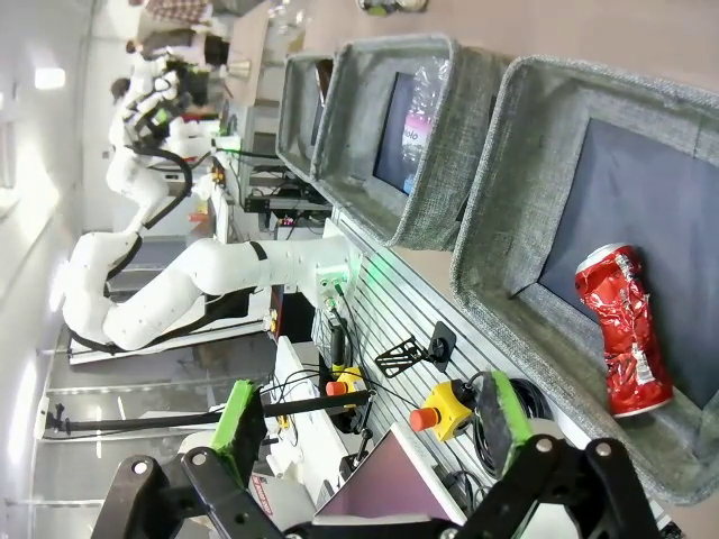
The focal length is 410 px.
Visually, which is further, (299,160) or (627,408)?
(299,160)

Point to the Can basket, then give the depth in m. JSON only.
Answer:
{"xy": [494, 225], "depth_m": 0.356}

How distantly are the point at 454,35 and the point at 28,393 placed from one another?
378.5 centimetres

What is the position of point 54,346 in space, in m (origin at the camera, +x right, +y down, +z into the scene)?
(-2.881, 0.653, 3.055)

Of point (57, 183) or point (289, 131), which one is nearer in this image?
point (289, 131)

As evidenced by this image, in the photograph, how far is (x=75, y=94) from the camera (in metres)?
3.641

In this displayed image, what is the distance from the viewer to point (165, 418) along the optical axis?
0.584 metres

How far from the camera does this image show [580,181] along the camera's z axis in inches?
12.31

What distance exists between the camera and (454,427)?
62.9cm

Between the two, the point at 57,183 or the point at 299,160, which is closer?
the point at 299,160

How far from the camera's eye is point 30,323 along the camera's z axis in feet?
9.448

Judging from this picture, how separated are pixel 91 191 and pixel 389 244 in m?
5.633

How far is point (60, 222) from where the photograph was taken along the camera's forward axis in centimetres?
372.1

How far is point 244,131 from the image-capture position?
2.135 metres

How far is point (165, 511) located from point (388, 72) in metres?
0.604

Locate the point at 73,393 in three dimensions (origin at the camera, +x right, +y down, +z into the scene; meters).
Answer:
(-2.439, 0.991, 2.779)

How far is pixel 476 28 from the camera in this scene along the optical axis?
413mm

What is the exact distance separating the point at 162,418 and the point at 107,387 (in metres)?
3.112
